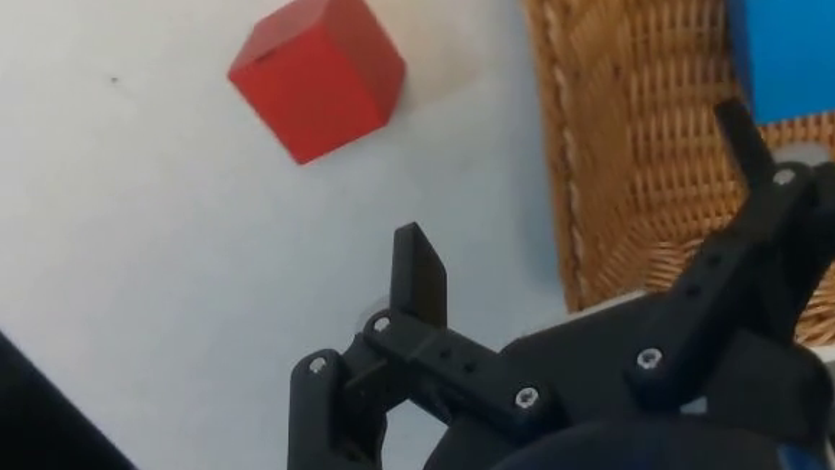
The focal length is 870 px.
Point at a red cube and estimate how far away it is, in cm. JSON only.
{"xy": [319, 68], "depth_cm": 34.7}
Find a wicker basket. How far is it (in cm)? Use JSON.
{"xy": [626, 15], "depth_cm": 35.7}
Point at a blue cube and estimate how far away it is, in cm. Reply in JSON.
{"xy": [812, 6], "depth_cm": 29.3}
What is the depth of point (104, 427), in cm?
60.8
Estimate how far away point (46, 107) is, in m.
0.43
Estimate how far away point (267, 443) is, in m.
0.60
